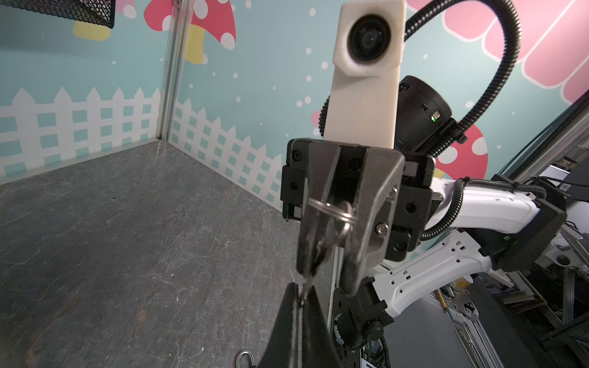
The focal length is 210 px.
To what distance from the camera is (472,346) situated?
612 mm

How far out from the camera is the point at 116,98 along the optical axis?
0.563 metres

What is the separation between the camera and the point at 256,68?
61.3cm

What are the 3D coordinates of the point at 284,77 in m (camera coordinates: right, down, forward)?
(-0.040, -0.275, 0.601)

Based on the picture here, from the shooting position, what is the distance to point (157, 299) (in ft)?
1.203

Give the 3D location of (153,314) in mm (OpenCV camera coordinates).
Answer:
(-246, 217, 349)

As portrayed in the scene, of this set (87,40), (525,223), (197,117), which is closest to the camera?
(525,223)

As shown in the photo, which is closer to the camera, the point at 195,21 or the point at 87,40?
the point at 87,40

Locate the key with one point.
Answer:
[331,229]

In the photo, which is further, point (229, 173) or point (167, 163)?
point (229, 173)

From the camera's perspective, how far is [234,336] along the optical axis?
37.5 centimetres

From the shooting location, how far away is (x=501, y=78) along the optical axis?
135mm

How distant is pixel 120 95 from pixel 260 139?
396mm

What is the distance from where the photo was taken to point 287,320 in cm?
6.9

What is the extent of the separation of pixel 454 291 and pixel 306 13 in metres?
1.022

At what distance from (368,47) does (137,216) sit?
56.0 centimetres

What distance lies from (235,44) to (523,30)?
0.697 metres

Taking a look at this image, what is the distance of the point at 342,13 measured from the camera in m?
0.102
